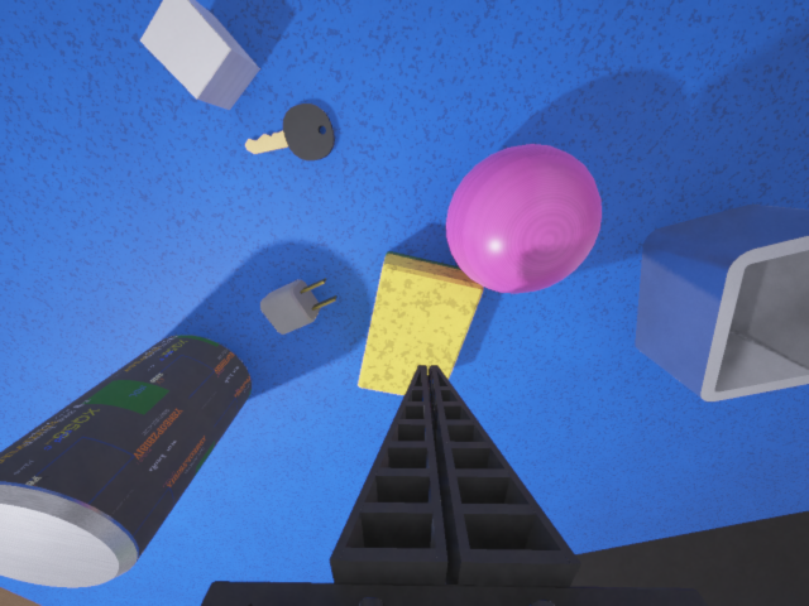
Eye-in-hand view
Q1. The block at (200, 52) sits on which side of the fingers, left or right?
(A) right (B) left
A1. B

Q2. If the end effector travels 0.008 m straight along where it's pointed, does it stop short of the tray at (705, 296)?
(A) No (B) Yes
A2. B

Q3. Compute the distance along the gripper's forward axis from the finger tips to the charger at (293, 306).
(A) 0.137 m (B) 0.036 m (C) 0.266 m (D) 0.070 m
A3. B

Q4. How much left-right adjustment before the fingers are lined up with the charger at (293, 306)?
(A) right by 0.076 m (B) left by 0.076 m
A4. B

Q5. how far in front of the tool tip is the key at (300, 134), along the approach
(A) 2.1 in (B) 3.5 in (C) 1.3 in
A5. A

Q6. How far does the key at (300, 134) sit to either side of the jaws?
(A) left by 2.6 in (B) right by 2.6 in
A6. A

